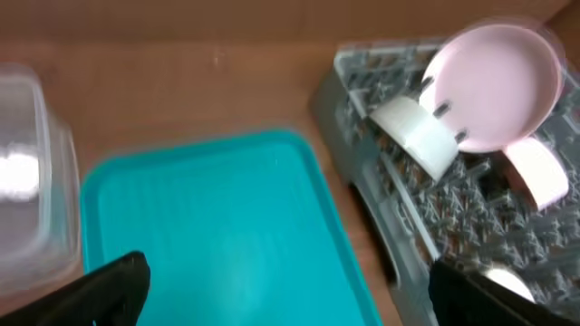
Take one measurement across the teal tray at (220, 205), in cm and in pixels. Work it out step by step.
Actual size ≈ 31.3 cm
Edges: (82, 228), (343, 228)
Apparent size = 343 - 82 = 261 px
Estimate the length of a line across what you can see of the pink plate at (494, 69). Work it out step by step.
Actual size ≈ 18.1 cm
Edges: (454, 38), (534, 131)
Apparent size = √((534 - 454)² + (131 - 38)²) = 123 px
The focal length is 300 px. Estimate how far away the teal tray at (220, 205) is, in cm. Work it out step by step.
Depth = focal length · actual size / apparent size = 300 · 31.3 / 261 = 36.0 cm
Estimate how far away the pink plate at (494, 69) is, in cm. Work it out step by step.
Depth = focal length · actual size / apparent size = 300 · 18.1 / 123 = 44.1 cm
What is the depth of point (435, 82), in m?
0.488
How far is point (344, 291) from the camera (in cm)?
38.2
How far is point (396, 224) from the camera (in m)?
0.370
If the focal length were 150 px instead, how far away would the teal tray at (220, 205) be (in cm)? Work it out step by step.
Depth = focal length · actual size / apparent size = 150 · 31.3 / 261 = 18.0 cm
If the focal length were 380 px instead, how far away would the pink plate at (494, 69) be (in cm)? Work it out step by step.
Depth = focal length · actual size / apparent size = 380 · 18.1 / 123 = 55.9 cm
